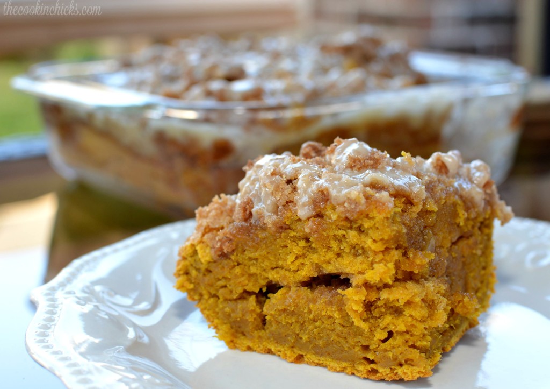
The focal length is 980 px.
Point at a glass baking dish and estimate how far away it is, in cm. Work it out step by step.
Pixel: (243, 132)
Opposite edges: (50, 140), (520, 113)
Size in the image = √((520 − 50)² + (140 − 113)²) = 471 px
Physical size ≈ 27.0 cm
Distance from the camera = focal length × physical size ÷ size in the image = 980 × 27.0 ÷ 471 = 56.2 cm
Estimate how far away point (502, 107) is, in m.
0.591
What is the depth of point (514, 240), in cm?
47.0
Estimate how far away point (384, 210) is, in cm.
36.6
